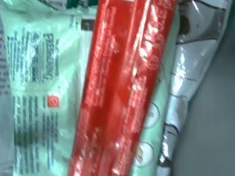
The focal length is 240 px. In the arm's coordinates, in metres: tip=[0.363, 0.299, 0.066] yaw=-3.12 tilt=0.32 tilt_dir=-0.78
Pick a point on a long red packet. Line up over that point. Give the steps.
Long red packet: at (132, 65)
Going straight down, the gripper lands at: (116, 153)
Error right in the image ≈ 0.006 m
Error up in the image ≈ 0.037 m
Image right, in the arm's axes = (cos(yaw), sin(yaw)) = (cos(-3.12), sin(-3.12)) = (-1.000, -0.022)
Image up, in the arm's axes = (-sin(yaw), cos(yaw)) = (0.022, -1.000)
Move = error right × image right + error up × image up = 0.006 × (-1.000, -0.022) + 0.037 × (0.022, -1.000) = (-0.005, -0.037) m
Target = tip + move = (0.363, 0.299) + (-0.005, -0.037) = (0.358, 0.262) m
Length of the move = √((-0.005)² + (-0.037)²) = 0.037 m
Lined up to begin with (within 0.02 m)? 0.037 ≥ 0.02, so no
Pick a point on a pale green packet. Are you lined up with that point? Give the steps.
Pale green packet: at (42, 86)
Going straight down, the gripper lands at: (116, 153)
Error right in the image ≈ -0.033 m
Error up in the image ≈ 0.025 m
Image right, in the arm's axes = (cos(yaw), sin(yaw)) = (cos(-3.12), sin(-3.12)) = (-1.000, -0.022)
Image up, in the arm's axes = (-sin(yaw), cos(yaw)) = (0.022, -1.000)
Move = error right × image right + error up × image up = -0.033 × (-1.000, -0.022) + 0.025 × (0.022, -1.000) = (0.034, -0.024) m
Target = tip + move = (0.363, 0.299) + (0.034, -0.024) = (0.397, 0.275) m
Length of the move = √(0.034² + (-0.024)²) = 0.042 m
Lined up (within 0.02 m)? 0.042 ≥ 0.02, so no
